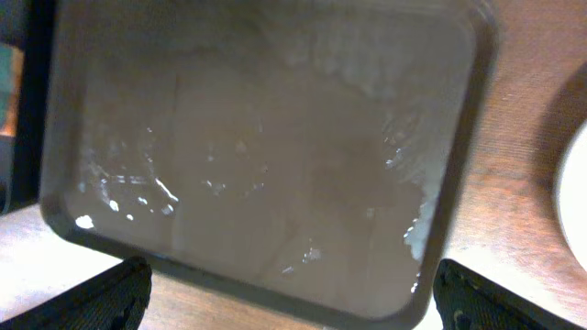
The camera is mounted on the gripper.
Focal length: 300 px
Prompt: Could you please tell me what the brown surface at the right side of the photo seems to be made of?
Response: It seems to be made of wood.

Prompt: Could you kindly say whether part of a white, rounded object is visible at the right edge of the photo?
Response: Yes, part of a white, rounded object is visible there.

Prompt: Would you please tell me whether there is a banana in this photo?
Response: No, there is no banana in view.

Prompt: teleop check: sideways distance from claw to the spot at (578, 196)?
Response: right: 8.7 inches

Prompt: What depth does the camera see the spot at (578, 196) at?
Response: 8.9 inches

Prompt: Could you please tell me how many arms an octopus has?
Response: Eight arms

